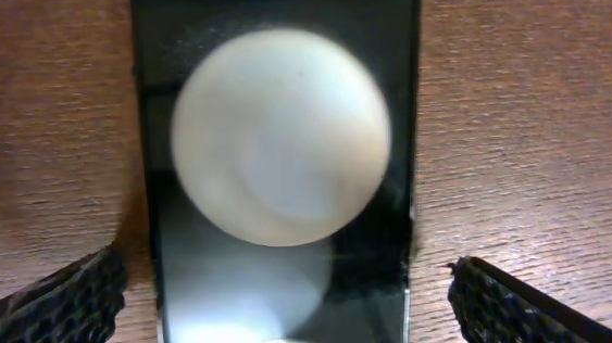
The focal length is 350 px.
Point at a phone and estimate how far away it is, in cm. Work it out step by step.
Position in the image: (277, 33)
Endpoints: (142, 147), (413, 147)
Span in the image = 413 - 142 = 271 px
Physical span ≈ 7.4 cm
Distance = focal length × physical span / span in the image = 350 × 7.4 / 271 = 9.6 cm
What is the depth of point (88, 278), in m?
0.079
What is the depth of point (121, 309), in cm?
9.5
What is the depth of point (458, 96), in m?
0.103
